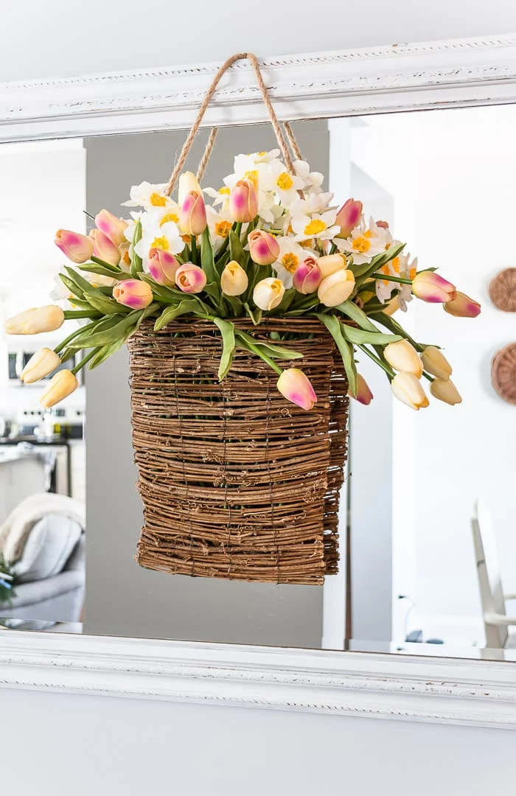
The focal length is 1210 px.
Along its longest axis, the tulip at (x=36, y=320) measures 0.07 m.
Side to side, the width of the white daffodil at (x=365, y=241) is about 0.06 m.
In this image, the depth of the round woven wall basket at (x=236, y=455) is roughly 1.41 m.
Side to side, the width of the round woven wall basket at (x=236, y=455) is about 0.25 m.
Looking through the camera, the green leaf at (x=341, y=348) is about 1.36 m away.
